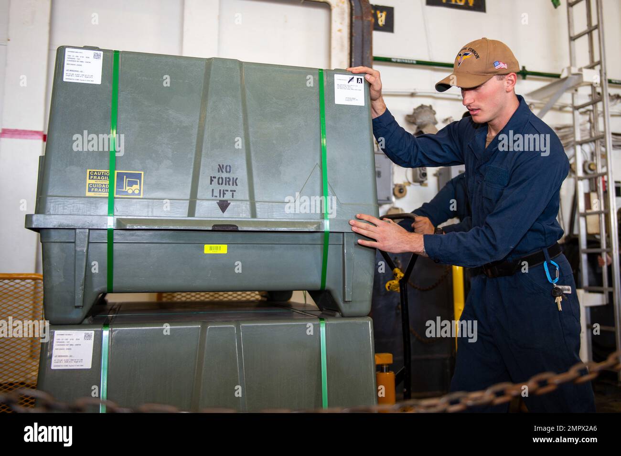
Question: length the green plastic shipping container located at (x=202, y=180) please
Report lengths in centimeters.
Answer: 84 cm.

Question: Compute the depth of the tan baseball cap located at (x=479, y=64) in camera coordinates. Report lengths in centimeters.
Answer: 198 cm.

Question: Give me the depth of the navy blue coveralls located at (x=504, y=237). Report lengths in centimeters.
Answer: 188 cm.

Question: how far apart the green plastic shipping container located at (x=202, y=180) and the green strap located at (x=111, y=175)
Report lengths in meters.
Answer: 0.22 m.

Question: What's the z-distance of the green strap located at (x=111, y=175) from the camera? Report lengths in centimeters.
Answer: 168 cm.

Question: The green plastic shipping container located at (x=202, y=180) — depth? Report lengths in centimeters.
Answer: 173 cm.

